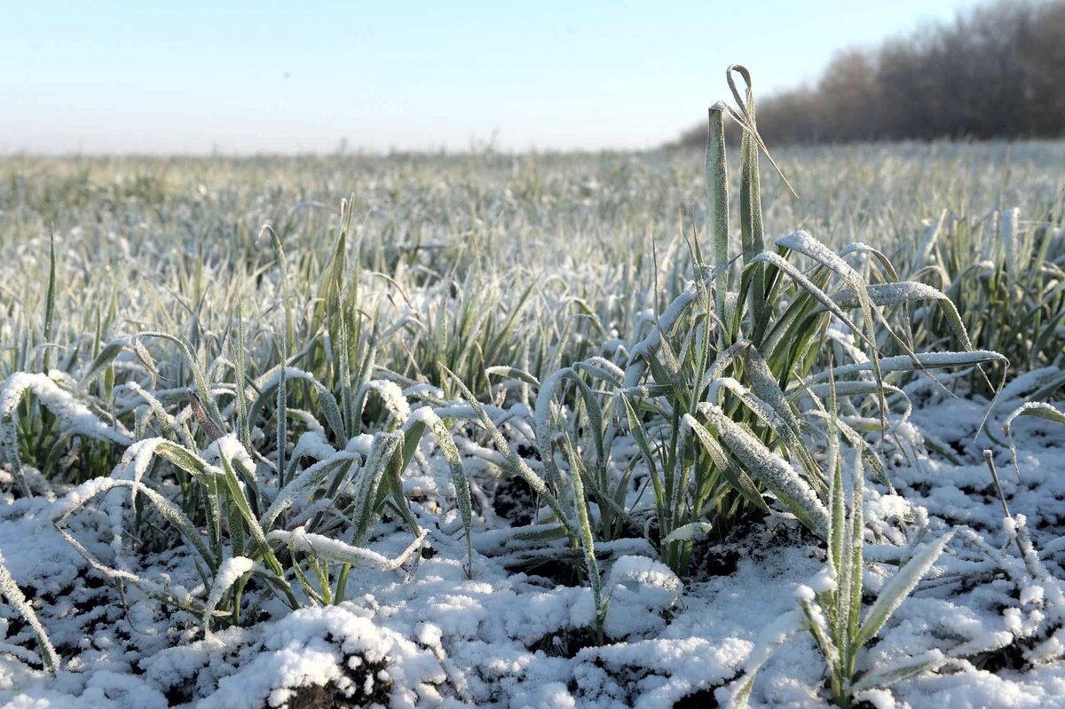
Q: Whats the length of the green wheat plant seen at 846,601
A: 14.1 cm
Q: gripper aperture needed for the green wheat plant seen at 846,601?
A: 7.5 cm
Q: What is the distance between the camera and the green leaf with white frost seen at 900,589?
A: 51.9 cm
Q: How wide is the bent blade of grass seen at 512,456 where the fingers would close on it?
A: 0.6 cm
Q: Which sits closer to the camera, the green wheat plant seen at 846,601 or the bent blade of grass seen at 512,456, in this frame?
A: the green wheat plant
